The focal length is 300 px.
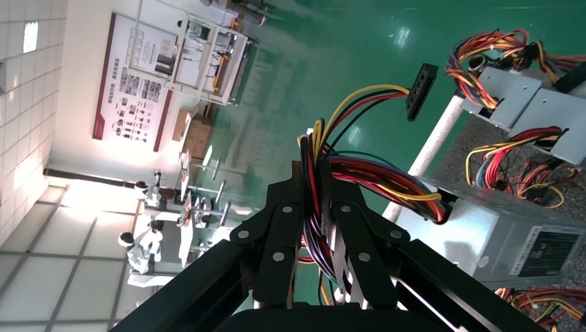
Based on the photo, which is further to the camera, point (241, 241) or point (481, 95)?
point (481, 95)

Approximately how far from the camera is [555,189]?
1.370ft

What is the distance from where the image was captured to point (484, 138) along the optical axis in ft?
1.857

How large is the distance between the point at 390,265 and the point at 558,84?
442 millimetres

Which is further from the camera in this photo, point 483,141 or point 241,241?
point 483,141

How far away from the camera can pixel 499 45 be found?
0.449 metres

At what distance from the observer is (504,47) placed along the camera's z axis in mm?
444

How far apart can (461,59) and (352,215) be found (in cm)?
46.0

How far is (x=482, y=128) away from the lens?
1.867 ft

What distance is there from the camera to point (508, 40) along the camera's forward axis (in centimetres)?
44.2

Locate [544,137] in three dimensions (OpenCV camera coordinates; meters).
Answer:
(0.288, -0.037, 0.342)

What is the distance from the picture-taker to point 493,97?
1.330 feet

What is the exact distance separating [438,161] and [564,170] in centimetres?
23.1

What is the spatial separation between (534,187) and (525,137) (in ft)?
0.365

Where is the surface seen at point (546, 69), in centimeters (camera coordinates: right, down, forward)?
(33.7, -13.3, 39.7)

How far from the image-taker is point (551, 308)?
0.344m

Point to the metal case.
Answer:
[497, 239]

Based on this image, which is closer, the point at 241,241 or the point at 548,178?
the point at 241,241
